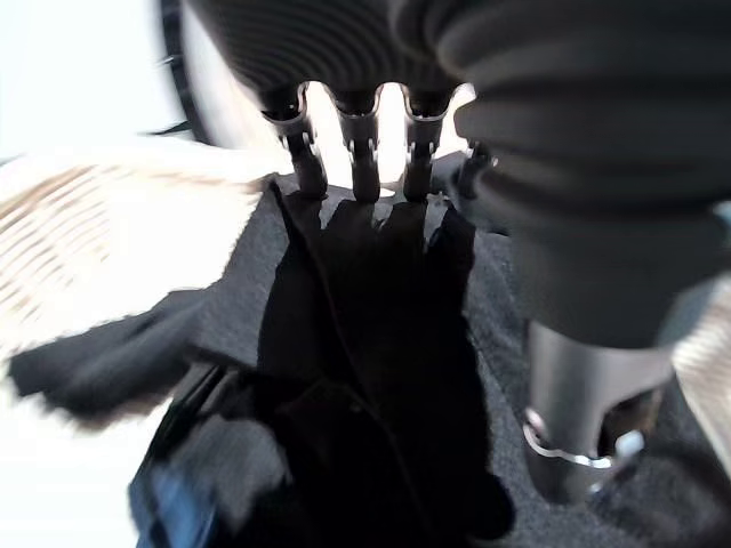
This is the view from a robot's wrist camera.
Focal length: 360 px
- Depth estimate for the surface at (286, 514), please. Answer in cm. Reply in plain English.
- Relative to the camera, the surface at (286, 514) sits at a depth of 11.4 centimeters.
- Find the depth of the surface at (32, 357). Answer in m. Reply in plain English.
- The estimated depth of the surface at (32, 357) from the camera is 0.163 meters.
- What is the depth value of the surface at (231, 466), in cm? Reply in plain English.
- Looking through the camera, the surface at (231, 466) is about 12.0 centimeters away.
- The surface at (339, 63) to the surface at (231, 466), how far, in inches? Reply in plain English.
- The segment joining the surface at (339, 63) and the surface at (231, 466) has a length of 4.8 inches.
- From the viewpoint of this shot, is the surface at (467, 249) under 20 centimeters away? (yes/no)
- yes
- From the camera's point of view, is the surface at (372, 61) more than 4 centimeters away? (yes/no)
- yes
